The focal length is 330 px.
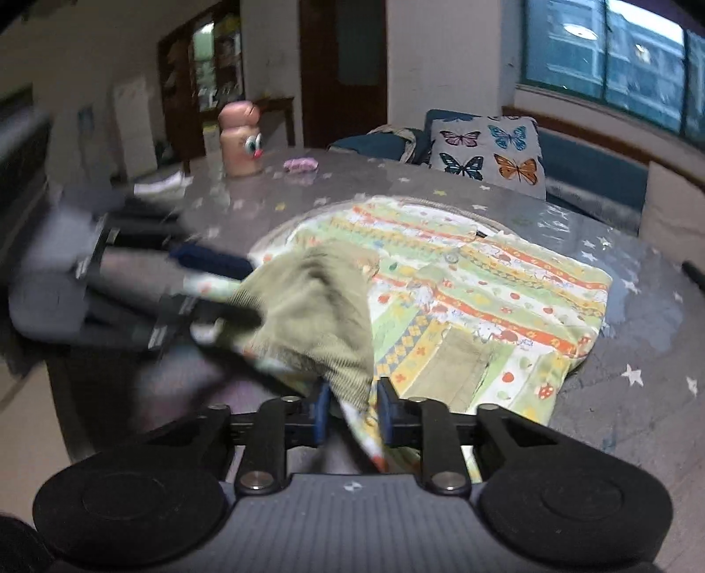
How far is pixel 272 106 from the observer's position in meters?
2.343

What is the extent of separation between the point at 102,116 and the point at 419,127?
4088 mm

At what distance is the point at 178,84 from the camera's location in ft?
10.790

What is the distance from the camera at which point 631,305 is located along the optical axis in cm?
26.4

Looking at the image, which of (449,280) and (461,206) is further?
(461,206)

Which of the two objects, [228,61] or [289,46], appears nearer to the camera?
[289,46]

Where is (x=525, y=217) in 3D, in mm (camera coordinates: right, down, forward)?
(258, -131, 432)

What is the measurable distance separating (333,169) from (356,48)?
2363 mm

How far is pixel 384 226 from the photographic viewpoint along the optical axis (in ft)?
1.294

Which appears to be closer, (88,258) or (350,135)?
(88,258)

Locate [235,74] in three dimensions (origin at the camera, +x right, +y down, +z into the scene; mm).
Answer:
(-1290, -2514, 2748)

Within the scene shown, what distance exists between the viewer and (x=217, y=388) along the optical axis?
20.2cm

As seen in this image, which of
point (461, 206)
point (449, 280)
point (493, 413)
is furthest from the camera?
point (461, 206)

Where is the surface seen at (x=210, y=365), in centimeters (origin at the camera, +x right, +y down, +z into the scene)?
(-10.3, 4.4, 21.9)

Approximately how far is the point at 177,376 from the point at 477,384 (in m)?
0.205

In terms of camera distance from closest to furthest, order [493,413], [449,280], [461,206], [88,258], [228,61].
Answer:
[493,413]
[88,258]
[449,280]
[461,206]
[228,61]

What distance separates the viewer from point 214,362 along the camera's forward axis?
220 millimetres

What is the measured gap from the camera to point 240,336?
7.83 inches

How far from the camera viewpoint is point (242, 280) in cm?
22.6

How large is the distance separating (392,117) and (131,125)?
11.787 ft

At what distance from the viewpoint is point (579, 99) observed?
153.7cm

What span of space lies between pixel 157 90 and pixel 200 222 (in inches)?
192.72

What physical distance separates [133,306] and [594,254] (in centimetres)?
49.3
